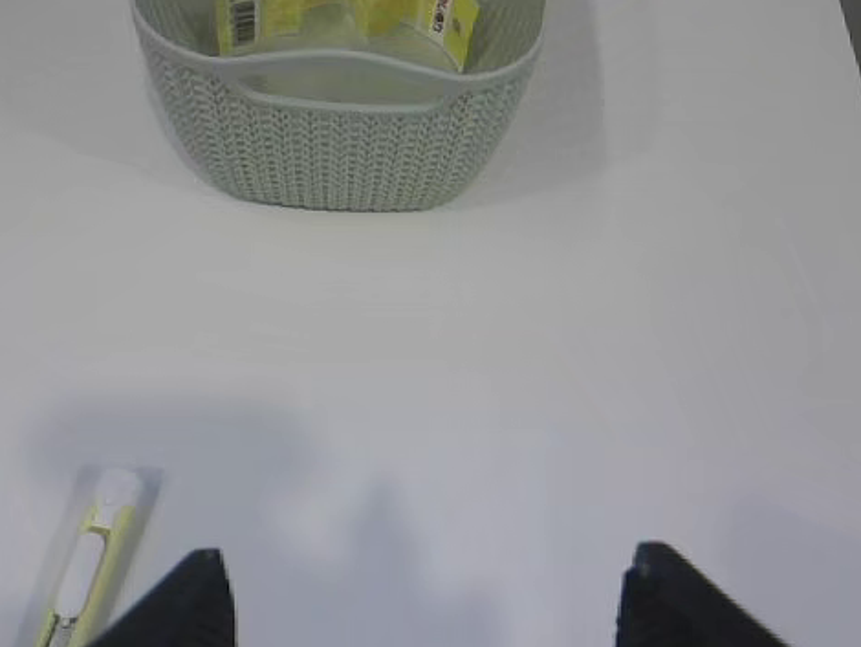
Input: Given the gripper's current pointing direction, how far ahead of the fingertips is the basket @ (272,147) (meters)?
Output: 0.246
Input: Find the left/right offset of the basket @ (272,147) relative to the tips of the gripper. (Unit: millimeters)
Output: left by 52
